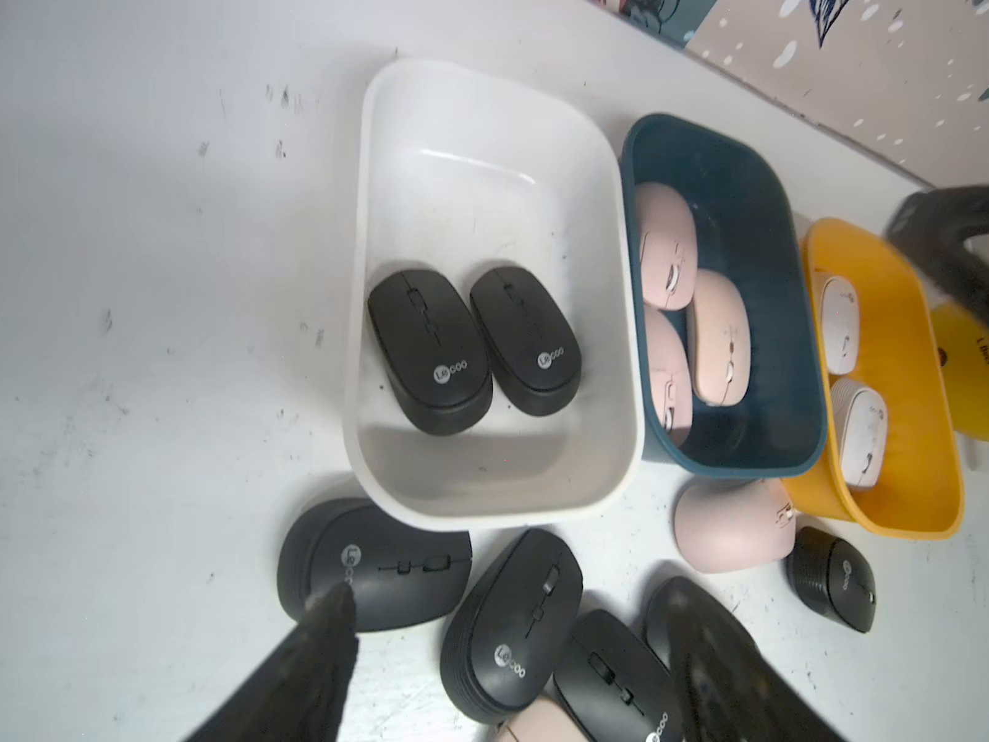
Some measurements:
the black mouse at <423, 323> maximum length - 3.9 inches
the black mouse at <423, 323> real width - 2.3 inches
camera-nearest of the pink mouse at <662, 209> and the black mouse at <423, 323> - the black mouse
